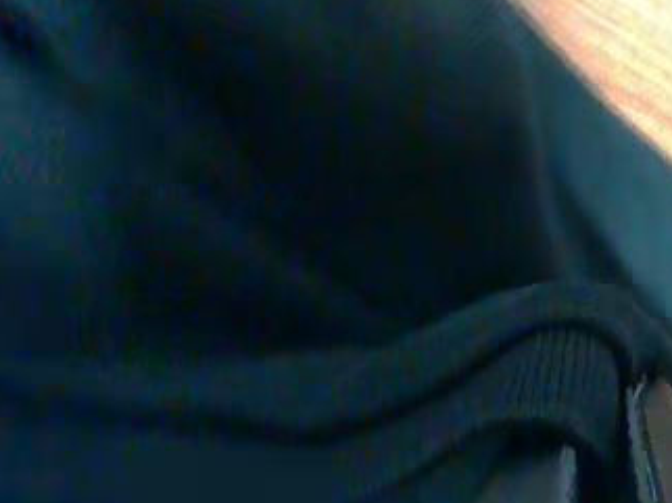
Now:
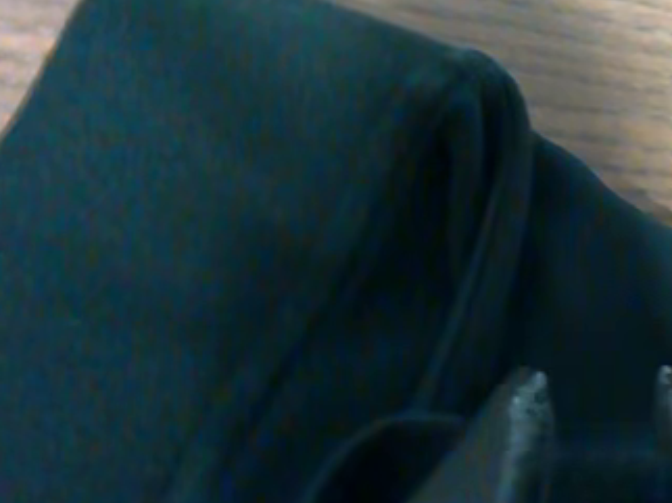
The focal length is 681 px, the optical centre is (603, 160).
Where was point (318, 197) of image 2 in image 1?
out of view
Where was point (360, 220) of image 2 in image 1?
out of view
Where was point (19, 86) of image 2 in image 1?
out of view
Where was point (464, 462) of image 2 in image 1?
on the gripper
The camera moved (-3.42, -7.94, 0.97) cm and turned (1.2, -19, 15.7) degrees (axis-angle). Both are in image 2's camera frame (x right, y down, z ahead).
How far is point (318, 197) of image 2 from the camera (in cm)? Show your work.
In image 1: out of view, so can't triangulate
Estimated depth ~ 13.4 cm
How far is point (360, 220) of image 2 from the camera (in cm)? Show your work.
In image 1: out of view, so can't triangulate
Estimated depth ~ 13.5 cm
